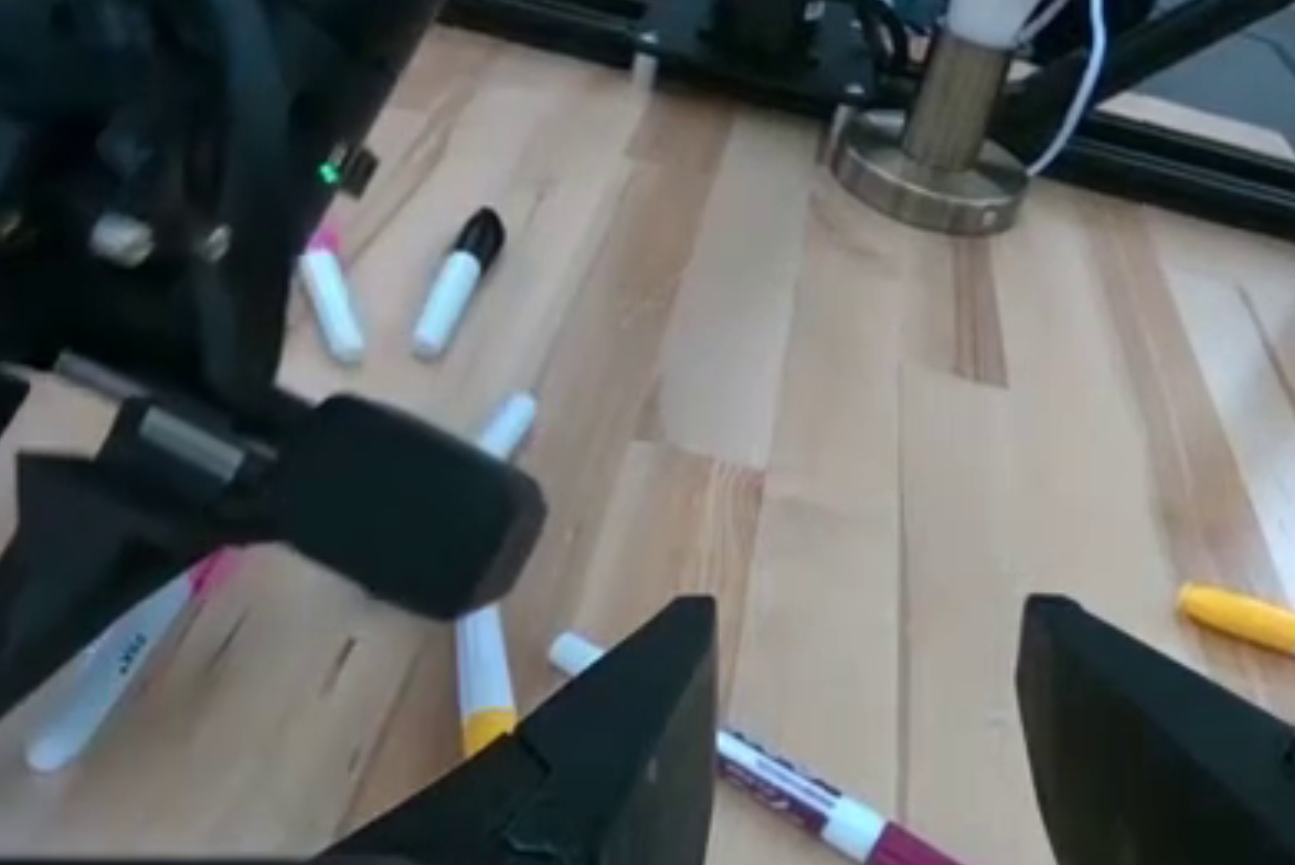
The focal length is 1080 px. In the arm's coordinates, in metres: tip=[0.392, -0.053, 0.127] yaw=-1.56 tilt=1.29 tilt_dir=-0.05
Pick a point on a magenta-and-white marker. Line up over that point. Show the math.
Magenta-and-white marker: at (832, 816)
Where the gripper would land: below the image
Offset right in the image ≈ 0.025 m
Offset up in the image ≈ 0.070 m
Image right, in the arm's axes = (cos(yaw), sin(yaw)) = (cos(-1.56), sin(-1.56)) = (0.011, -1.000)
Image up, in the arm's axes = (-sin(yaw), cos(yaw)) = (1.000, 0.011)
Move = offset right · image right + offset up · image up = 0.025 · (0.011, -1.000) + 0.070 · (1.000, 0.011) = (0.070, -0.024) m
New position = tip + move = (0.392, -0.053) + (0.070, -0.024) = (0.462, -0.077) m
Distance to move = √(0.070² + (-0.024)²) = 0.074 m
Lined up to begin with (within 0.02 m)? 0.074 ≥ 0.02, so no
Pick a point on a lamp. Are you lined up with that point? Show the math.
Lamp: at (915, 160)
Where the gripper would land: below the image
Offset right in the image ≈ 0.073 m
Offset up in the image ≈ 0.423 m
Image right, in the arm's axes = (cos(yaw), sin(yaw)) = (cos(-1.56), sin(-1.56)) = (0.011, -1.000)
Image up, in the arm's axes = (-sin(yaw), cos(yaw)) = (1.000, 0.011)
Move = offset right · image right + offset up · image up = 0.073 · (0.011, -1.000) + 0.423 · (1.000, 0.011) = (0.424, -0.068) m
New position = tip + move = (0.392, -0.053) + (0.424, -0.068) = (0.816, -0.121) m
Distance to move = √(0.424² + (-0.068)²) = 0.429 m
Lined up (within 0.02 m)? 0.429 ≥ 0.02, so no
